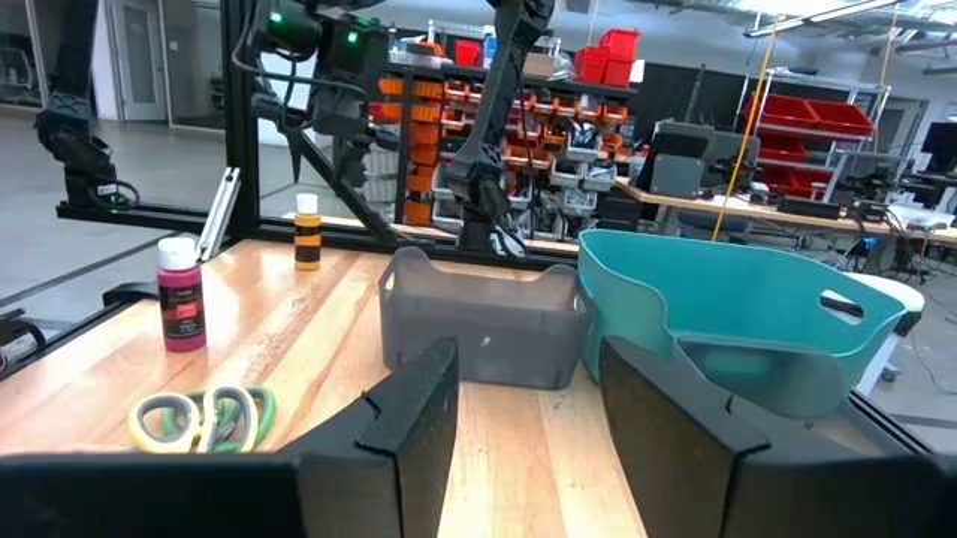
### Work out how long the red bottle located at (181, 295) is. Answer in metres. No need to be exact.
Approximately 0.10 m.

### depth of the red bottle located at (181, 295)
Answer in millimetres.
Looks like 415 mm.

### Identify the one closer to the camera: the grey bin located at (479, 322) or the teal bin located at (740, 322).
Should be the grey bin.

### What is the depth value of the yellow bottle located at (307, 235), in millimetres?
That's 654 mm.

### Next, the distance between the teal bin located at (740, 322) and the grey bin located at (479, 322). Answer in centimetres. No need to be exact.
My estimate is 39 cm.

